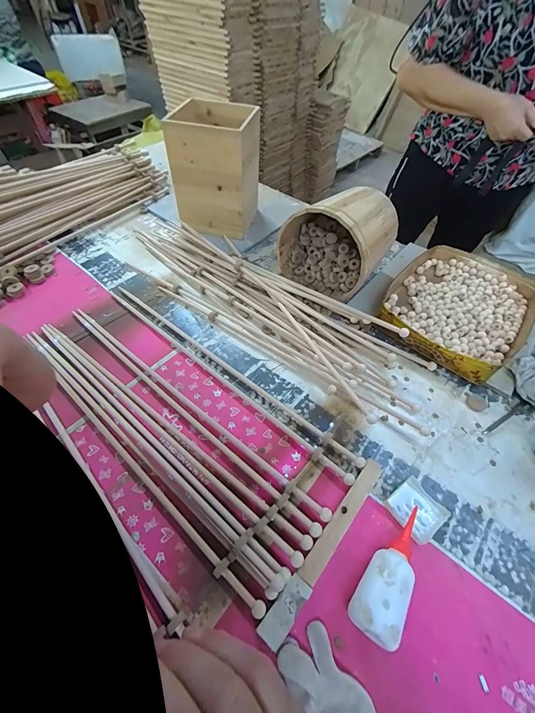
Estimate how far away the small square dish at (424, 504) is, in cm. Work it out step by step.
Edge pixels: (395, 489), (437, 531)
True span ~ 9.5 cm
Span in pixels = sqrt((437 - 395)**2 + (531 - 489)**2) = 59 px
Focal length ~ 290 px
Depth = focal length * true span / span in pixels = 290 * 9.5 / 59 = 46.7 cm
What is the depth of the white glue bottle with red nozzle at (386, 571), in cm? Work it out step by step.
Edge pixels: (416, 506), (382, 648)
True span ~ 20.8 cm
Span in pixels = sqrt((416 - 382)**2 + (648 - 506)**2) = 146 px
Depth = focal length * true span / span in pixels = 290 * 20.8 / 146 = 41.3 cm
